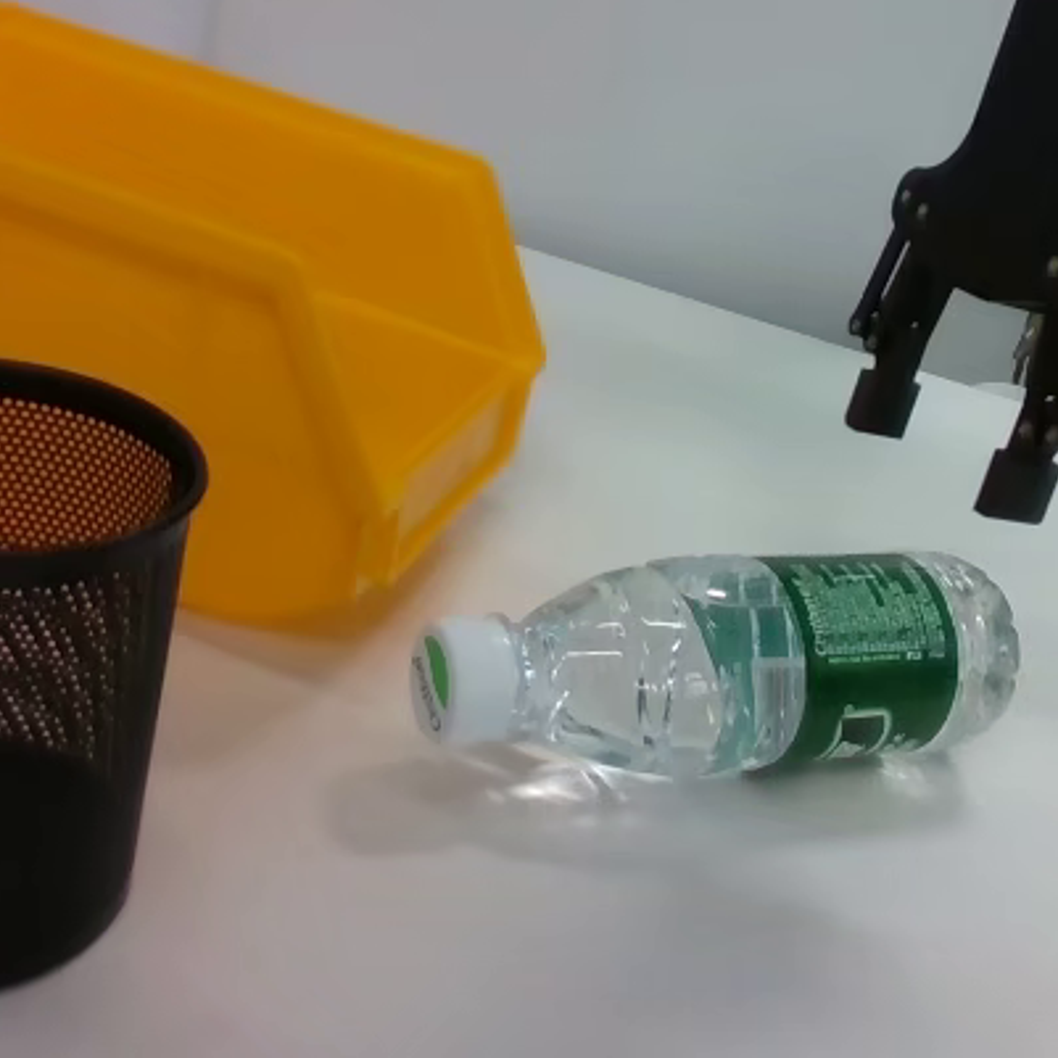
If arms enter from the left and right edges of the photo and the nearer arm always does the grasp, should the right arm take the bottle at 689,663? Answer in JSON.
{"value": "yes"}

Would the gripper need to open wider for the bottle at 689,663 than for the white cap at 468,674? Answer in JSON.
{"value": "yes"}

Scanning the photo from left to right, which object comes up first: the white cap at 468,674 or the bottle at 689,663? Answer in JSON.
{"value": "the white cap"}

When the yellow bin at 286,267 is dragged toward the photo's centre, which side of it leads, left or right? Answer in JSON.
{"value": "right"}

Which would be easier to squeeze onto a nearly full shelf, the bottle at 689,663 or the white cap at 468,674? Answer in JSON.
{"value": "the white cap"}

